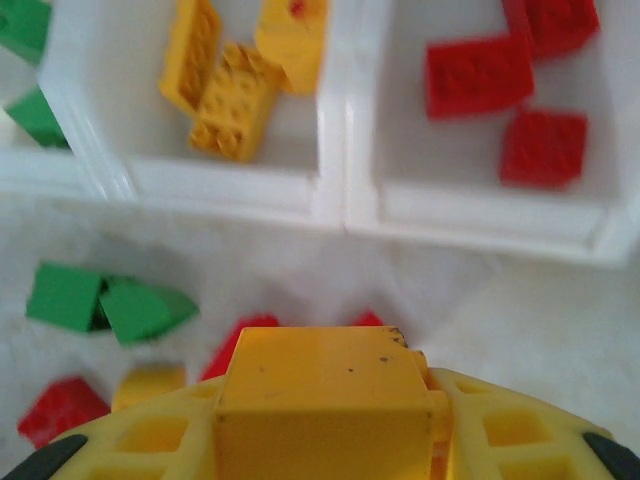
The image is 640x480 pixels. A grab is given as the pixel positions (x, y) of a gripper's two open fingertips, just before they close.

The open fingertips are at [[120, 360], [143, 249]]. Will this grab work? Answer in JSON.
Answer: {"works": true}

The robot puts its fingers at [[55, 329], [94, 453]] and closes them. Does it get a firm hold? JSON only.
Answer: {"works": false, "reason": "finger_hits_object"}

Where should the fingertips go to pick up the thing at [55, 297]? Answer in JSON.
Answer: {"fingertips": [[115, 351], [138, 257]]}

